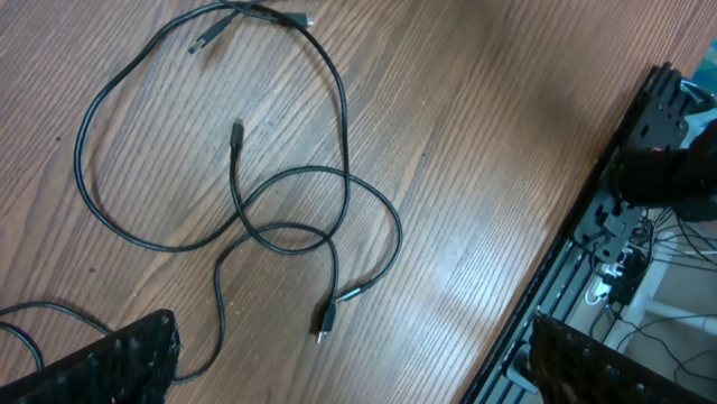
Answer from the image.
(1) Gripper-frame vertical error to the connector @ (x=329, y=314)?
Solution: The gripper should go 19.5 centimeters down.
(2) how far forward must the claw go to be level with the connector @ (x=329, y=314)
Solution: 21.4 centimeters.
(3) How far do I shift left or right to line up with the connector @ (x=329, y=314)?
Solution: It's 3.1 centimeters to the left.
